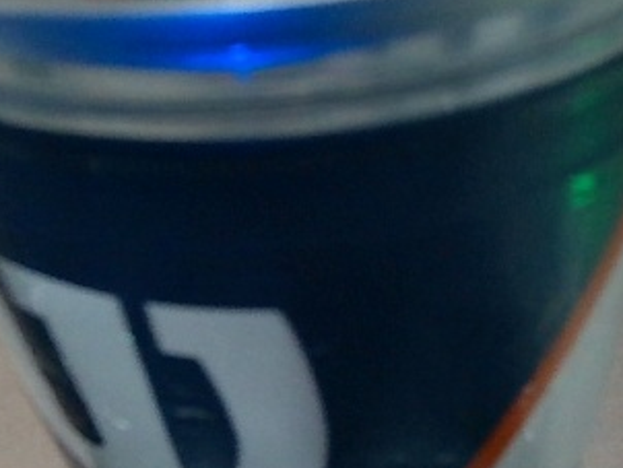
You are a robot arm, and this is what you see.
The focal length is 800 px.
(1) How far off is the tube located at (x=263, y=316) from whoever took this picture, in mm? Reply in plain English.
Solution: The distance from the camera to the tube located at (x=263, y=316) is 99 millimetres.
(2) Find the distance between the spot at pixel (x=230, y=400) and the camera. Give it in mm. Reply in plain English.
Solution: The estimated depth of the spot at pixel (x=230, y=400) from the camera is 104 millimetres.
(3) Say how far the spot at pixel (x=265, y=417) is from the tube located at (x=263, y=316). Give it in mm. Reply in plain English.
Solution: The real-world distance between the spot at pixel (x=265, y=417) and the tube located at (x=263, y=316) is approximately 15 millimetres.
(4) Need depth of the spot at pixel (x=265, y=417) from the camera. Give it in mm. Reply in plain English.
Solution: The estimated depth of the spot at pixel (x=265, y=417) from the camera is 105 millimetres.
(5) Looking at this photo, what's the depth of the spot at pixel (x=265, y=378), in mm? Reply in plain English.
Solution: The distance from the camera to the spot at pixel (x=265, y=378) is 102 millimetres.
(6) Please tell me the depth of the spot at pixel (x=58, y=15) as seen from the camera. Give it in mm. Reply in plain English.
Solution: The depth of the spot at pixel (x=58, y=15) is 96 millimetres.
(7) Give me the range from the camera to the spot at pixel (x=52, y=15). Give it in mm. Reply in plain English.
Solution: From the look of it, the spot at pixel (x=52, y=15) is 96 millimetres from the camera.
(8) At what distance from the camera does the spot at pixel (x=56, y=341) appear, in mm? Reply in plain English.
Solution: The spot at pixel (x=56, y=341) has a depth from the camera of 111 millimetres.
